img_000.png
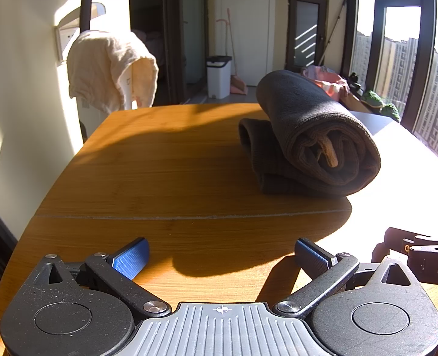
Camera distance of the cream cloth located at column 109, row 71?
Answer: 1.2 ft
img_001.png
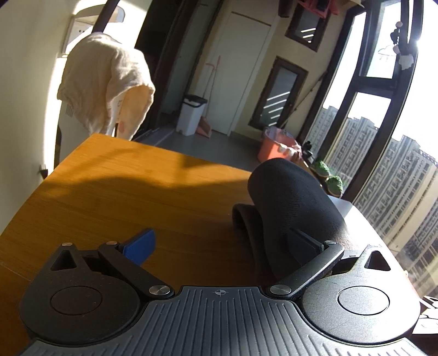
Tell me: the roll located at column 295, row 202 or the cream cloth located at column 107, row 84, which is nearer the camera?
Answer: the roll
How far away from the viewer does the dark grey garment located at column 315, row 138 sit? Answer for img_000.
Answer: 0.5 ft
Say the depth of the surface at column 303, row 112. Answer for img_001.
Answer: 7.7 ft
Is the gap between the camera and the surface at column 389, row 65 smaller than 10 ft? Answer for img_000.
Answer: yes
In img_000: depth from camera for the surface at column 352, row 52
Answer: 6.1 ft
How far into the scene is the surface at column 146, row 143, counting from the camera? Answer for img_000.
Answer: 0.9 ft
